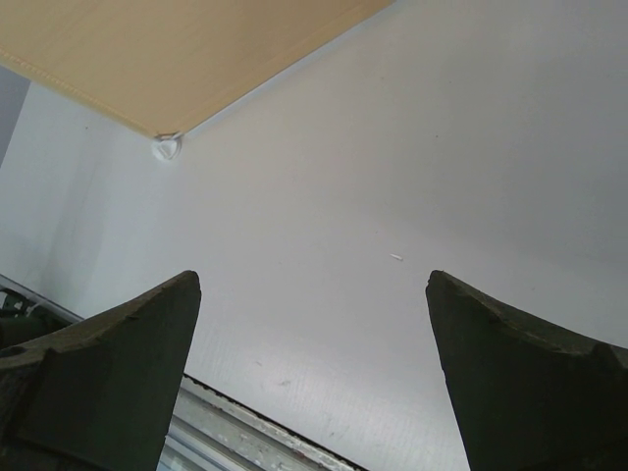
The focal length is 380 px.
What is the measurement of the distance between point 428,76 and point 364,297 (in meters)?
0.21

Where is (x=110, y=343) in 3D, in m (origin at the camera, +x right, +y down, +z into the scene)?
(-0.047, 0.024, 0.085)

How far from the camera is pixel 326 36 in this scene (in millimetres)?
389

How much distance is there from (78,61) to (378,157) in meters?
0.27

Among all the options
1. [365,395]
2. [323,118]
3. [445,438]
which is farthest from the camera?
[323,118]

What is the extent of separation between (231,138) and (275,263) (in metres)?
0.16

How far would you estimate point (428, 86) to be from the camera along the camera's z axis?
353 mm

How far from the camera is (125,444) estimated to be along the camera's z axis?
0.09 meters

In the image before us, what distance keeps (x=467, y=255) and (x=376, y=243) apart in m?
0.08

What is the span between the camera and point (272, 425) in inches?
13.94

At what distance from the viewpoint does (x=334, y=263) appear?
0.36 metres

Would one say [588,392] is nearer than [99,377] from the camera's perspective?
Yes

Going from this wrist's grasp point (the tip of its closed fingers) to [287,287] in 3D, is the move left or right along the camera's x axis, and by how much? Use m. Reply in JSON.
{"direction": "left", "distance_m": 0.028}

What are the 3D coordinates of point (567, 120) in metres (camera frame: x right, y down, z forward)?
(0.200, -0.092, 0.304)

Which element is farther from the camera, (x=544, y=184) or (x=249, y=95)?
(x=249, y=95)

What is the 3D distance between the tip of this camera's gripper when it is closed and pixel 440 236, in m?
0.21

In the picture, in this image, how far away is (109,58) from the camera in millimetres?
327

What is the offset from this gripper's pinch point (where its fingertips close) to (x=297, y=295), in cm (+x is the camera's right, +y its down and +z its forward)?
(-1.7, 4.1, 21.9)

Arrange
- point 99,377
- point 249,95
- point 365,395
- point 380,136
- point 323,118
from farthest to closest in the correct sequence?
1. point 249,95
2. point 323,118
3. point 380,136
4. point 365,395
5. point 99,377

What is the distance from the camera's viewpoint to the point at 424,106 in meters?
0.35

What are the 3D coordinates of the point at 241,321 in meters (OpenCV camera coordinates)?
(-0.076, 0.087, 0.387)

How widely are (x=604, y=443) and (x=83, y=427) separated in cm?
9.4

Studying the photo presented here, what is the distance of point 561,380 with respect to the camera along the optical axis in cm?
6.7

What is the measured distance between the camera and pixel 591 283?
27.9 centimetres

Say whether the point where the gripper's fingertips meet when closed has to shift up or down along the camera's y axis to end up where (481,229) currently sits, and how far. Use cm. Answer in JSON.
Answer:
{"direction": "up", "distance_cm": 2.2}

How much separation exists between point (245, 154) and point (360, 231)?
160 mm
